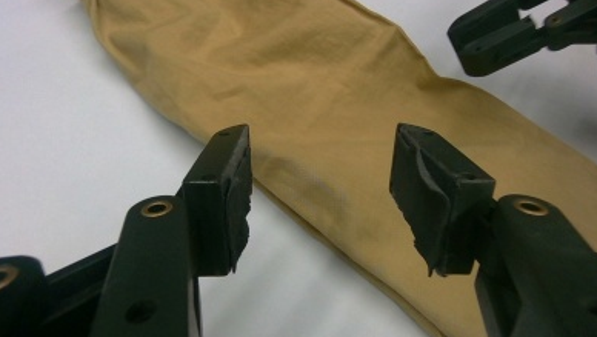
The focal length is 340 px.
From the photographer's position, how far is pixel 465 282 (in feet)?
0.572

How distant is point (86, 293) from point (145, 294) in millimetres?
20

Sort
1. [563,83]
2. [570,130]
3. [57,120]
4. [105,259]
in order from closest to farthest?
1. [105,259]
2. [57,120]
3. [570,130]
4. [563,83]

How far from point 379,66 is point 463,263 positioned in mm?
187

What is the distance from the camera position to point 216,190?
0.076m

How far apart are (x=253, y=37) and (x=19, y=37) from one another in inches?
6.41

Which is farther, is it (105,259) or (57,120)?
(57,120)

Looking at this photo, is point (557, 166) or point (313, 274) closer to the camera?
point (313, 274)

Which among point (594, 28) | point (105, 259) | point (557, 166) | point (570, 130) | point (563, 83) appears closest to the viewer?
point (105, 259)

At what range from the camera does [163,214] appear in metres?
0.073

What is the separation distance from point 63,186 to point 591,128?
0.381 m

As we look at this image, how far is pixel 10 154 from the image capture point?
0.182 meters

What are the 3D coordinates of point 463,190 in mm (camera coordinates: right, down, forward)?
(38, 5, 76)

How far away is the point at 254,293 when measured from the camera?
0.162 metres

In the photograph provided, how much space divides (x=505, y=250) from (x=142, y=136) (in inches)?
7.67

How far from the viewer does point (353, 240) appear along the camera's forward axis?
0.176 metres

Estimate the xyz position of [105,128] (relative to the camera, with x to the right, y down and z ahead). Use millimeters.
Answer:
(-117, -24, 201)

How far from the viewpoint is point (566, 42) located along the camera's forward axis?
172 millimetres

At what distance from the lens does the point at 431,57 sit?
0.957 feet

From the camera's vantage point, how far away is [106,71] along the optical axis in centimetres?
22.6

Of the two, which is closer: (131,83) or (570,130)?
(131,83)

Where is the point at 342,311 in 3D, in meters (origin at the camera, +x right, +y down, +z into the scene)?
(0.021, 0.070, 0.164)

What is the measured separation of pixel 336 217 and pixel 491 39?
138mm
